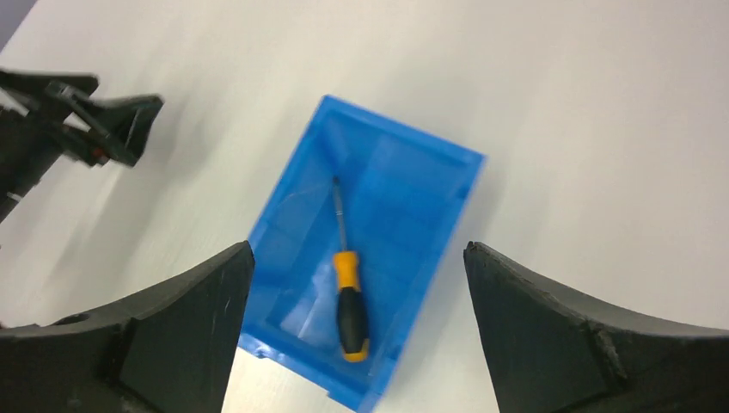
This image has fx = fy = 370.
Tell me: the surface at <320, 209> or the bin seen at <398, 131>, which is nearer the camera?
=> the bin seen at <398, 131>
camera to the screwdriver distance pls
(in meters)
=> around 0.360 m
